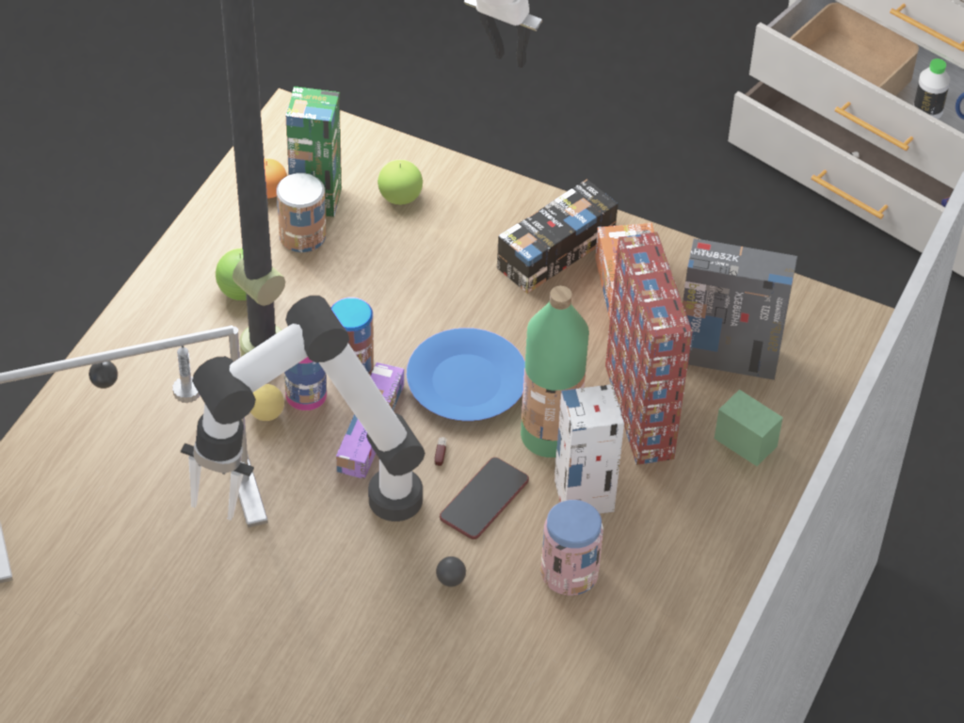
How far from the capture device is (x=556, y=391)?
11.276 ft

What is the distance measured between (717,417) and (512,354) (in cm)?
33.4

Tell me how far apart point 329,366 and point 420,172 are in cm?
77.0

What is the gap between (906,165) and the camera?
4860 millimetres

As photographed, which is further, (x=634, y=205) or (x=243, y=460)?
(x=634, y=205)

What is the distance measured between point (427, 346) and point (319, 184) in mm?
316

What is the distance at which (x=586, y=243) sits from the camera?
12.455ft

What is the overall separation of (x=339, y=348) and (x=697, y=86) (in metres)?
2.082

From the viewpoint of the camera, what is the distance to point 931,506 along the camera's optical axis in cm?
432.6

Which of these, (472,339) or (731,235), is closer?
(472,339)

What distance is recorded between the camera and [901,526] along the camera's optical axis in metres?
4.296

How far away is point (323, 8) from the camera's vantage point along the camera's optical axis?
5150mm

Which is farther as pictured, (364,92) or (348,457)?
(364,92)

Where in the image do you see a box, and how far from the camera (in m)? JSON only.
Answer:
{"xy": [315, 140], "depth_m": 3.734}

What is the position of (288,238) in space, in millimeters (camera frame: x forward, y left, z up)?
(3785, 303, 193)

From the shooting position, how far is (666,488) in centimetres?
352.3

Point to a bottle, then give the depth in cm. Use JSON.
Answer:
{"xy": [552, 369], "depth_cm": 340.2}

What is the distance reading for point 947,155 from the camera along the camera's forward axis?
456.6 centimetres

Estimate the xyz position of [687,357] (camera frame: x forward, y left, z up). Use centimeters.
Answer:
(338.0, -28.8, 0.6)
